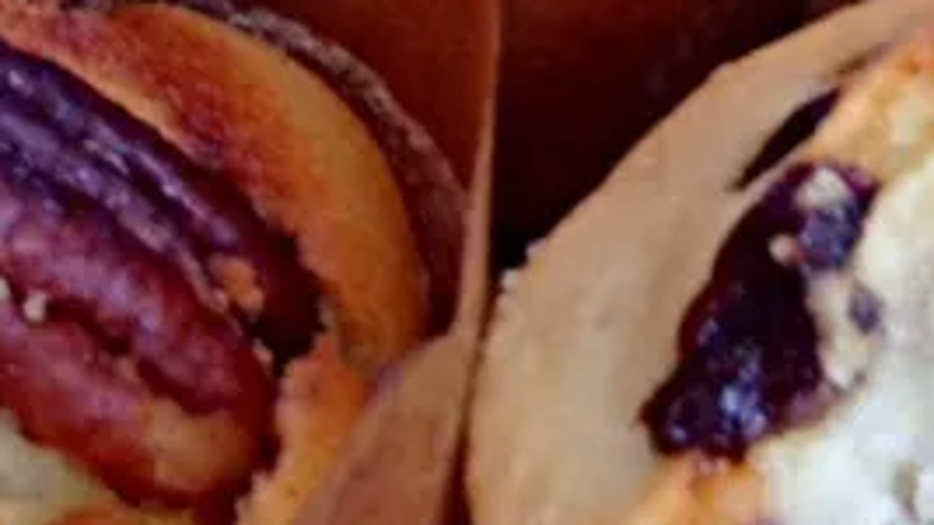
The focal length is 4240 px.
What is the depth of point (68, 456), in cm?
19.6
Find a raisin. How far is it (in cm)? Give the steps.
Pixel: (760, 320)
Edges: (669, 456), (834, 169)
Span in the image = sqrt((834 - 669)^2 + (456 - 169)^2) = 331 px
Actual span: about 1.5 cm
Depth = focal length * actual span / span in the image = 4240 * 1.5 / 331 = 19.2 cm
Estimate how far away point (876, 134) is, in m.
0.200
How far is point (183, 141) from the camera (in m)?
0.207
